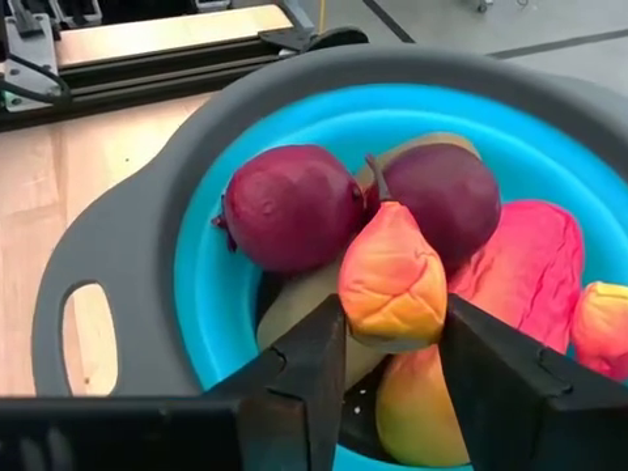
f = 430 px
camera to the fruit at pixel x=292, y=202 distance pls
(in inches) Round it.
5 inches
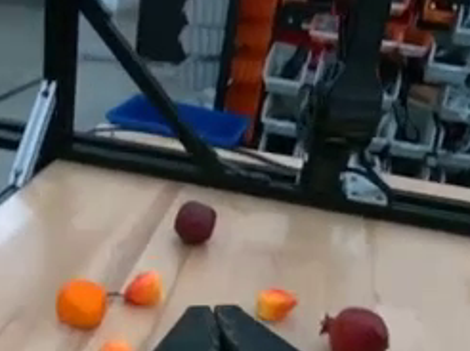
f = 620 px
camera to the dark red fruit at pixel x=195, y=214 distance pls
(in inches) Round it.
26 inches
